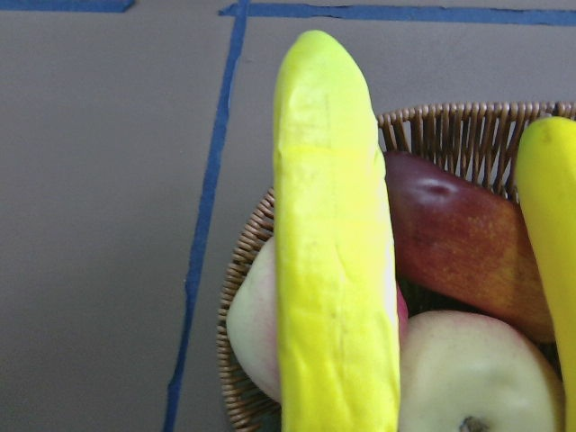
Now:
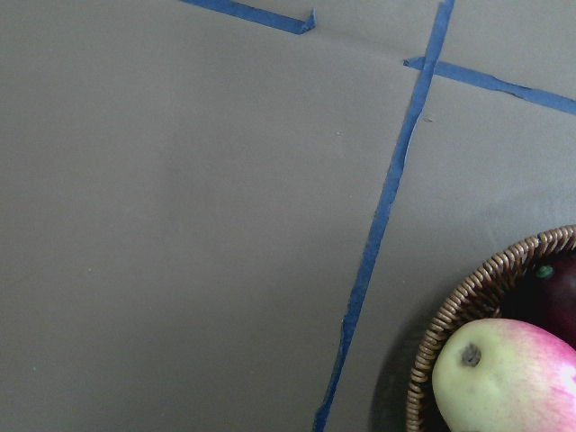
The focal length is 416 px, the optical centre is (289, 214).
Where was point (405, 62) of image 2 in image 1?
[220, 12]
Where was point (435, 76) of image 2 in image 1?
[249, 18]
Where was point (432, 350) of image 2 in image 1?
[233, 283]
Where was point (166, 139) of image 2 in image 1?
[18, 132]
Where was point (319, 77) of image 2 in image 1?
[143, 46]
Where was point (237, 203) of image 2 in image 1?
[79, 178]
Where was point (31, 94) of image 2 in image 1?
out of view
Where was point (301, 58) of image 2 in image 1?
[126, 32]
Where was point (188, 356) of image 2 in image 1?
[45, 337]
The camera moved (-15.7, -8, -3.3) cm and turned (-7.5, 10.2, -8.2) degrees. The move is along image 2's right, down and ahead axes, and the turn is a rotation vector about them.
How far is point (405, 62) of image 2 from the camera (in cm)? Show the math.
Match in image 1: (220, 12)
Lens distortion: small
With the camera's turn undone = (220, 12) rotated by (7.5, -10.2, 8.2) degrees = (170, -86)
Shift in x = 170 − 405 = -235 px
Pixels from centre = 170 − 289 = -119 px
Depth = (focal length × move right − pixels from centre × move ahead) / shift = (416 × (-15.7) − (-119) × (-3.3)) / (-235) = (-6531.2 − 392.7) / (-235) = -6923.9 / (-235) = 29.5 cm
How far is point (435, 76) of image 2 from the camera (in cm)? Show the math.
Match in image 1: (249, 18)
Lens distortion: small
With the camera's turn undone = (249, 18) rotated by (7.5, -10.2, 8.2) degrees = (202, -70)
Shift in x = 202 − 435 = -233 px
Pixels from centre = 202 − 289 = -87 px
Depth = (focal length × move right − pixels from centre × move ahead) / shift = (416 × (-15.7) − (-87) × (-3.3)) / (-233) = (-6531.2 − 287.1) / (-233) = -6818.3 / (-233) = 29.3 cm
